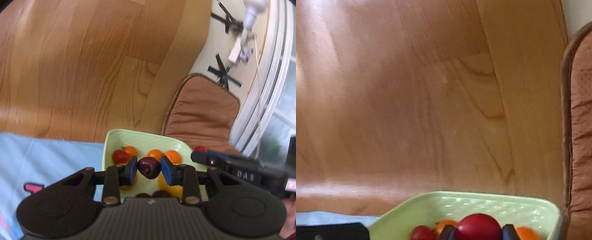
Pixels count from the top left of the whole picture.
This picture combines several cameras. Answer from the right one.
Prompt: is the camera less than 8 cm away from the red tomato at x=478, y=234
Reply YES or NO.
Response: NO.

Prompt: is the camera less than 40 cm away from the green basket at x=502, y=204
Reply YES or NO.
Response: YES.

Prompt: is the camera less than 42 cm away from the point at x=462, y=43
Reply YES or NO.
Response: YES.

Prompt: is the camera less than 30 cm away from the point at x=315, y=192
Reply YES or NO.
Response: NO.

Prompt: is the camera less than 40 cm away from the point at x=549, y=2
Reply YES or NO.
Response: YES.

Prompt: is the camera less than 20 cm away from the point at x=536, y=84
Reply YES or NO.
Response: NO.

